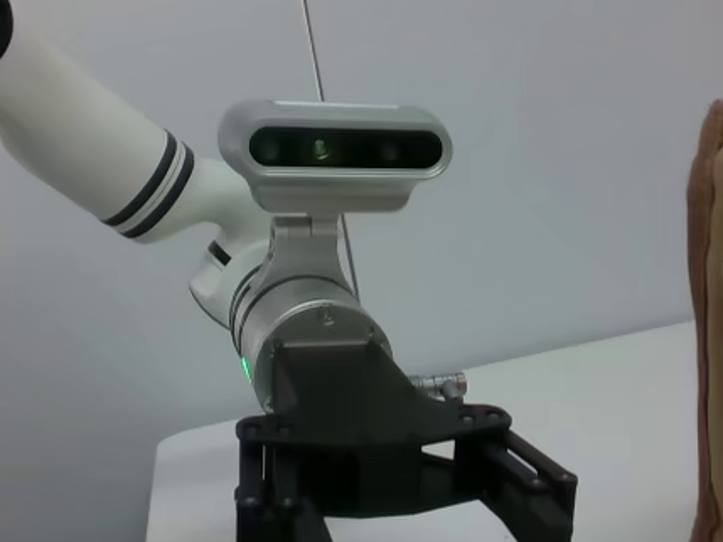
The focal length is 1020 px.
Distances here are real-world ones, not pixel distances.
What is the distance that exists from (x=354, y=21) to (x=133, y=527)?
0.467 meters

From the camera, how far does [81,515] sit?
0.869 m

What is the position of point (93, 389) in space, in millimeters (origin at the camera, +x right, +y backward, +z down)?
(-224, -859, 99)

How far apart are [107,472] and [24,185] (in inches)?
9.78

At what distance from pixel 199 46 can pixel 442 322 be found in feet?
1.018

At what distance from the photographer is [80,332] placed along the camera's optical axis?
85.2 cm

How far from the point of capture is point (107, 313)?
0.853 meters

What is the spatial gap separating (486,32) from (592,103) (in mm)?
112

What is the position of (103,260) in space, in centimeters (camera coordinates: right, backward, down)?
(-21.3, -84.8, -0.9)

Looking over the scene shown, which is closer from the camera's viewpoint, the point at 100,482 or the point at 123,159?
the point at 123,159

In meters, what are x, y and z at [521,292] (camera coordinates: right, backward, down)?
(0.141, -0.894, 0.019)

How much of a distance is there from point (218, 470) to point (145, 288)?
0.625 feet

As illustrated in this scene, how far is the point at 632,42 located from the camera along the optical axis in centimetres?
88.3

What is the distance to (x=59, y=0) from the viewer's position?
82.0 cm

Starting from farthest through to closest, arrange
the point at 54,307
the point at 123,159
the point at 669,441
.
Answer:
the point at 54,307, the point at 669,441, the point at 123,159

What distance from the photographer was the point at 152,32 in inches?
32.72

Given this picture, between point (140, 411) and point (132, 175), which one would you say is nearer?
point (132, 175)

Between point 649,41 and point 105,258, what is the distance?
50.0cm

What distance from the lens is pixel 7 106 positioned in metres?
0.487

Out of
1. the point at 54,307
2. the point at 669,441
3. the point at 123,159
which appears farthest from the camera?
the point at 54,307

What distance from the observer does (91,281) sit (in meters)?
0.849

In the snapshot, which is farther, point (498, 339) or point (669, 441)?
point (498, 339)

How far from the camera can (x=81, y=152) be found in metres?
0.513
